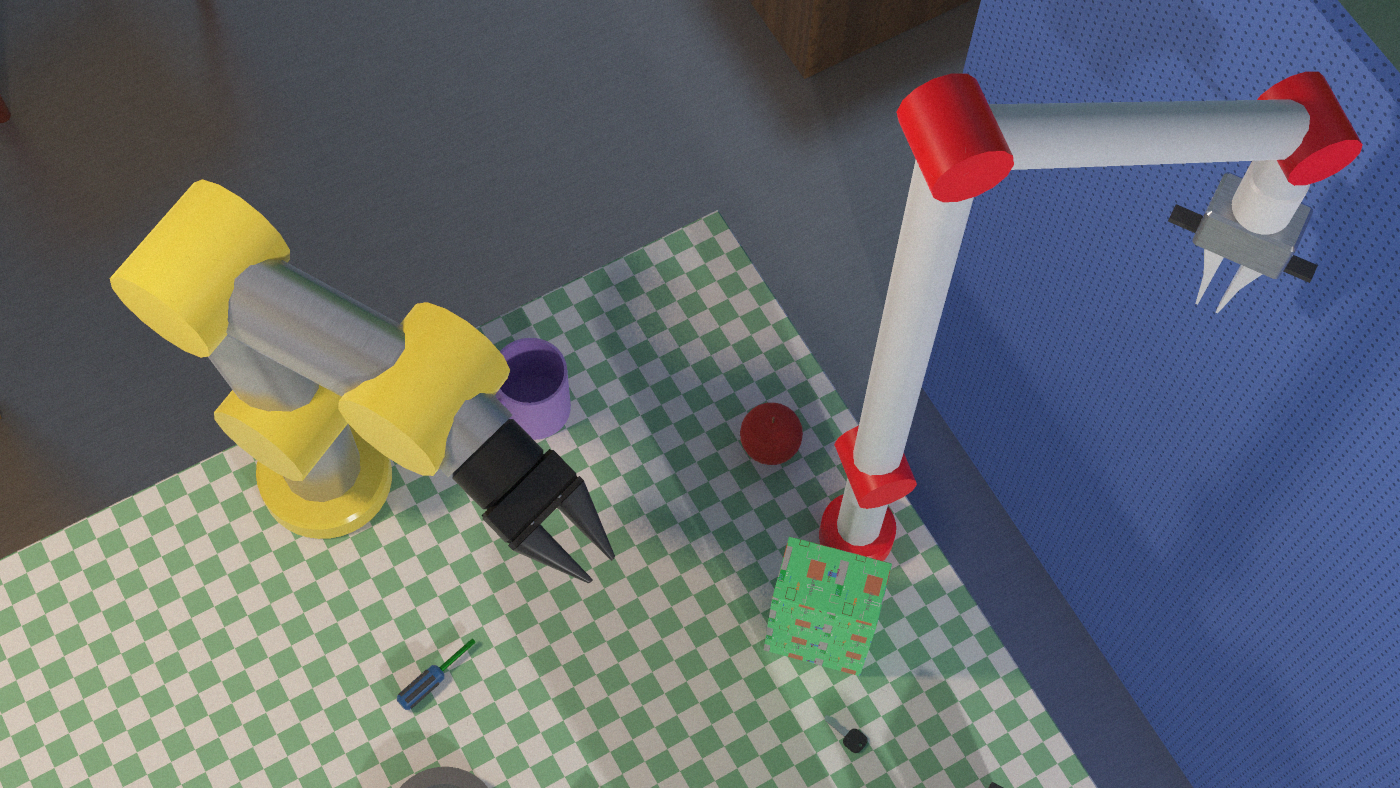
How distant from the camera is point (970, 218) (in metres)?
2.381

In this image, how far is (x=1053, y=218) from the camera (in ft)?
7.117

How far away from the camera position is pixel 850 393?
2823 mm

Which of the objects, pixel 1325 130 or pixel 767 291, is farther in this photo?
pixel 767 291

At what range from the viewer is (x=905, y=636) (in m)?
1.943

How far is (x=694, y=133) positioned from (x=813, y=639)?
4.343 feet

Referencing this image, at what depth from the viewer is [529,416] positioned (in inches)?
77.60

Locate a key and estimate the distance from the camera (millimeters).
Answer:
[849,736], 1896 millimeters

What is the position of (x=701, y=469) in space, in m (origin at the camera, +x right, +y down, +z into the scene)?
(0.002, 0.080, 2.016)

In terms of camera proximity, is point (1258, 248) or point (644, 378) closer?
point (1258, 248)

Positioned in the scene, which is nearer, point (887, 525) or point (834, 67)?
point (887, 525)

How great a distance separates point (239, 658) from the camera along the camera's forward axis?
1.920 m

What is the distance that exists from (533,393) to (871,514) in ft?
1.336

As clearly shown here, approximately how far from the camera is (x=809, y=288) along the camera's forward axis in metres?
2.895

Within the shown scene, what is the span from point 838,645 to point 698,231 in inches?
20.80

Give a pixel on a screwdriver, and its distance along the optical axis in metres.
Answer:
(427, 681), 1.893 metres

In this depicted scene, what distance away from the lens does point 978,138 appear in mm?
1250

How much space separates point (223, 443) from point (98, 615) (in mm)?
852

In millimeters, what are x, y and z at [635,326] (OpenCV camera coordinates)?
(-70, -74, 2085)
